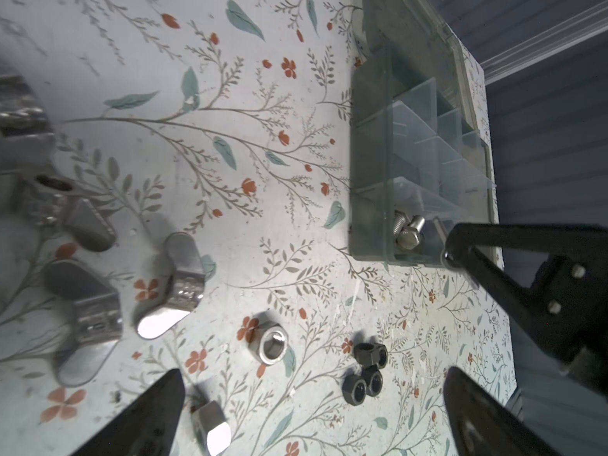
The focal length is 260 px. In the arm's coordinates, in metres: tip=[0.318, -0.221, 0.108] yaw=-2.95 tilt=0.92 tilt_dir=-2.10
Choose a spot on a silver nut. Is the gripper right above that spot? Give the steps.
Silver nut: pixel (211, 424)
Where the gripper would land: (212, 342)
Error right in the picture ≈ -0.006 m
Error up in the picture ≈ -0.036 m
Picture right, in the arm's axes = (cos(yaw), sin(yaw)) = (cos(-2.95), sin(-2.95)) = (-0.982, -0.190)
Picture up, in the arm's axes = (-sin(yaw), cos(yaw)) = (0.190, -0.982)
Move = error right × picture right + error up × picture up = -0.006 × (-0.982, -0.190) + (-0.036) × (0.190, -0.982) = (-0.001, 0.036) m
New position = tip + move = (0.318, -0.221) + (-0.001, 0.036) = (0.317, -0.185) m
Distance to move = √((-0.001)² + 0.036²) = 0.036 m
Lined up (within 0.02 m)? 0.036 ≥ 0.02, so no
